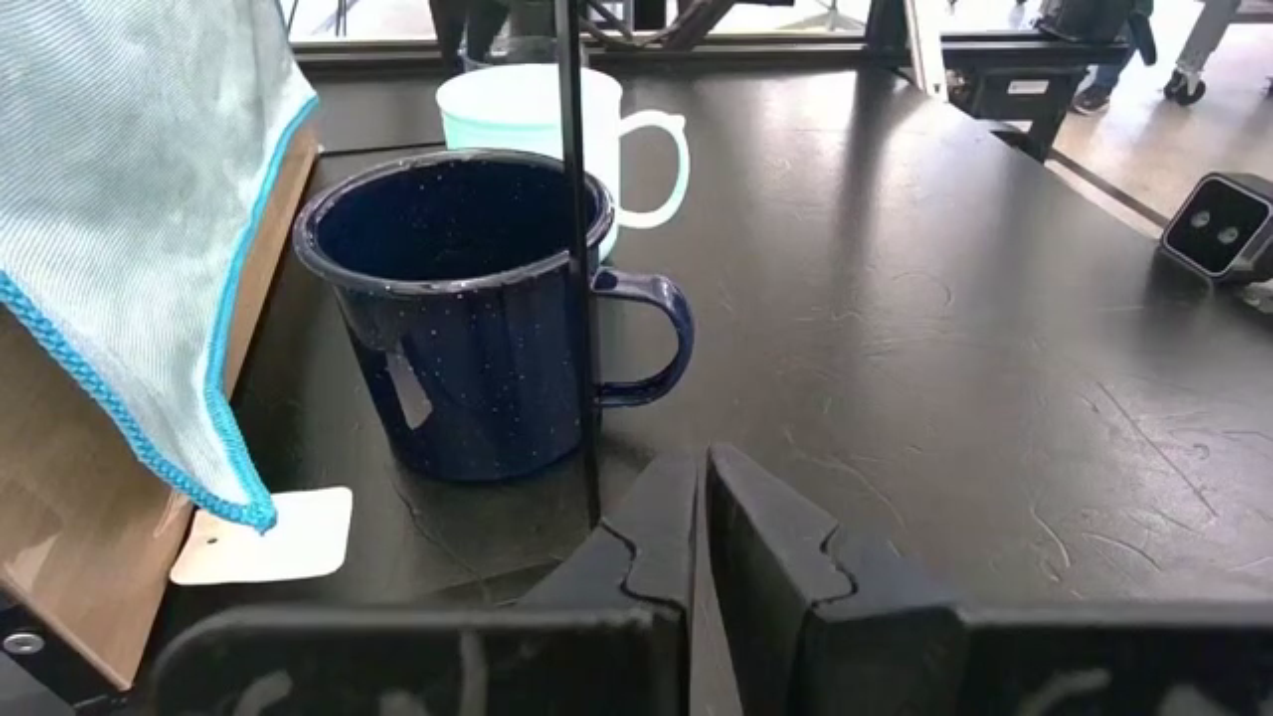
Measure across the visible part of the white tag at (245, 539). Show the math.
Real size: about 5.3 cm
Opposite edges: (184, 546), (349, 530)
Apparent size = sqrt((349 - 184)^2 + (546 - 530)^2) = 166 px
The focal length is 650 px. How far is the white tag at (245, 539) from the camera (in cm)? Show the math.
Depth = focal length * real size / apparent size = 650 * 5.3 / 166 = 20.8 cm
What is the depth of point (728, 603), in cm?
9.0
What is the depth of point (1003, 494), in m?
0.238
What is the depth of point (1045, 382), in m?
0.287
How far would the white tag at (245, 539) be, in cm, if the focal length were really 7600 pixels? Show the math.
Depth = focal length * real size / apparent size = 7600 * 5.3 / 166 = 242.7 cm
